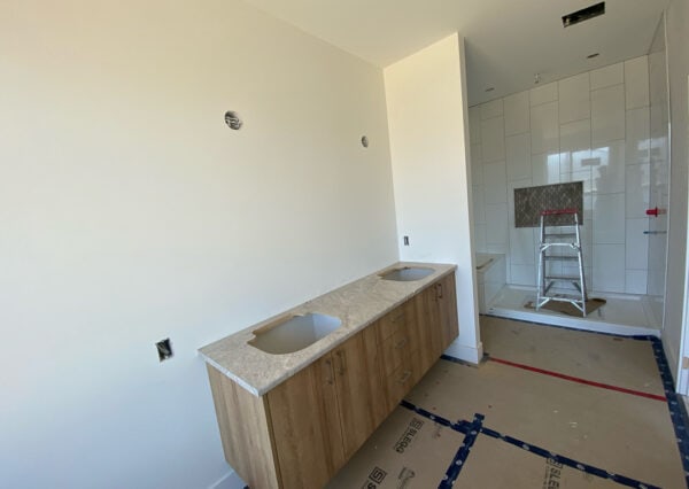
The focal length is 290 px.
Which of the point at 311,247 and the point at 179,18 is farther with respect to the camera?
the point at 311,247

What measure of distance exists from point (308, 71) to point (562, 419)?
109 inches

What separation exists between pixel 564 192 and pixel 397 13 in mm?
2877

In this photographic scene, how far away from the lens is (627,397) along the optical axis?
6.18ft

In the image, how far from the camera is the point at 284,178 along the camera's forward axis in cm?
179

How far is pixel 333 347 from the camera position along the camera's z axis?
130cm

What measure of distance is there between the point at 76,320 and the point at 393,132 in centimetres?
246

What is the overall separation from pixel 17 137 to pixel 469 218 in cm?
246

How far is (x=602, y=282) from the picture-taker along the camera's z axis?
3320 millimetres

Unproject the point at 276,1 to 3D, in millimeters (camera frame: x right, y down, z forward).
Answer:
(-386, -1371, 1614)

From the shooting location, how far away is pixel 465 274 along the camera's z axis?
2.35 m

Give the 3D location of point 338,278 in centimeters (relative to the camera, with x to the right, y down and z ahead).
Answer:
(-5, 25, 214)

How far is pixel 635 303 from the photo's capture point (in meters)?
3.03

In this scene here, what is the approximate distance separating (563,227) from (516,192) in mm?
679

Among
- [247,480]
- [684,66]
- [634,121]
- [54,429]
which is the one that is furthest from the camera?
[634,121]

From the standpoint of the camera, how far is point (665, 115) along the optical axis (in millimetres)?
2193

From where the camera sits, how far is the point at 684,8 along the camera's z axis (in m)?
1.66

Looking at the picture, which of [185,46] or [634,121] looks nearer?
[185,46]

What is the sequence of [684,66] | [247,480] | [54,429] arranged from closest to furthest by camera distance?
[54,429], [247,480], [684,66]

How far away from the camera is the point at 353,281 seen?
2.26m

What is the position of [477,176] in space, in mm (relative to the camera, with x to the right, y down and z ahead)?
(1834, -945, 3955)

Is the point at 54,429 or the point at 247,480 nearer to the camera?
the point at 54,429

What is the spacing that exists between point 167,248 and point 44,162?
50 centimetres
